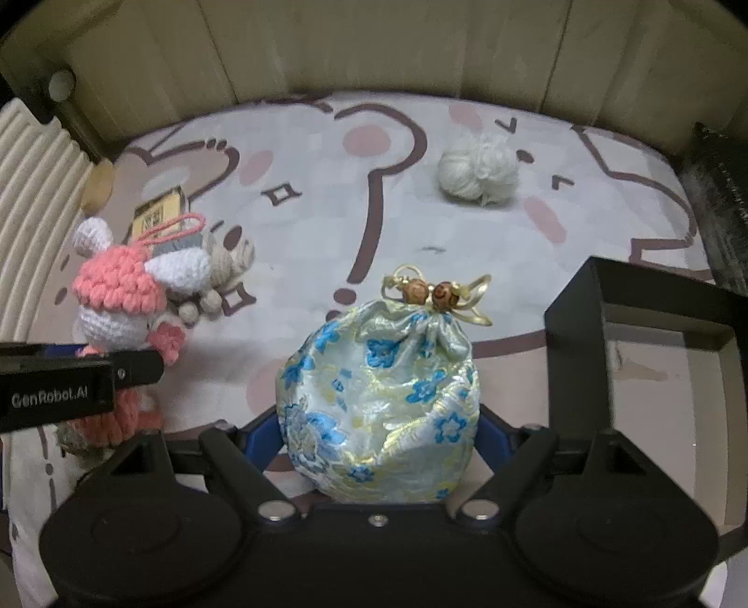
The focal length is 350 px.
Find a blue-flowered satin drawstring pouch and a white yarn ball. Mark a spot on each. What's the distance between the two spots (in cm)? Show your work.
Blue-flowered satin drawstring pouch: pixel (379, 402), depth ≈ 12.0 cm
White yarn ball: pixel (477, 171), depth ≈ 23.2 cm
Gap in the image plane ≈ 15.7 cm
Depth gap = 23.2 − 12.0 = 11.2 cm
Distance = √(gap in the image plane² + depth gap²) = √(15.7² + 11.2²) = 19.3 cm
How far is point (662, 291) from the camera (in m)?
0.172
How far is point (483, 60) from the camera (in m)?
0.262
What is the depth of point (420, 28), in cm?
23.8
